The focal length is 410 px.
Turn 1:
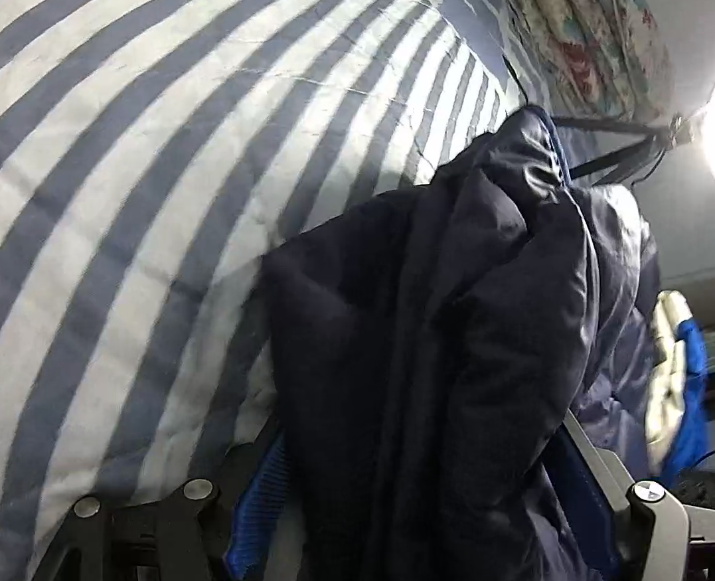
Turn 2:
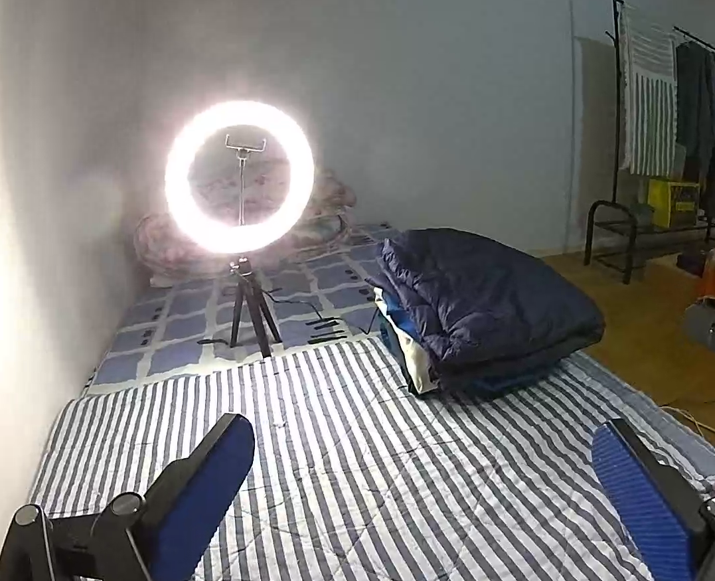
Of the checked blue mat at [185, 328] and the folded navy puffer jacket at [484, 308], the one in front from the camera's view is the folded navy puffer jacket.
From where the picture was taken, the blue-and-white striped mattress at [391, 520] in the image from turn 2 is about 0.405 m away.
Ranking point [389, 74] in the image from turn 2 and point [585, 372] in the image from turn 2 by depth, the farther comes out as point [389, 74] in the image from turn 2.
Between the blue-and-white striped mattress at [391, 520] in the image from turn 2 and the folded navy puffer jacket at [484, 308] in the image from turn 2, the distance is 0.305 m.
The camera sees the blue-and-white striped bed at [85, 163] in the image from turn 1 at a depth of 0.091 m.
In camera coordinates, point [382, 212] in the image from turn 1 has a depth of 0.139 m.
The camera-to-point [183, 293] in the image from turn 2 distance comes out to 1.162 m.
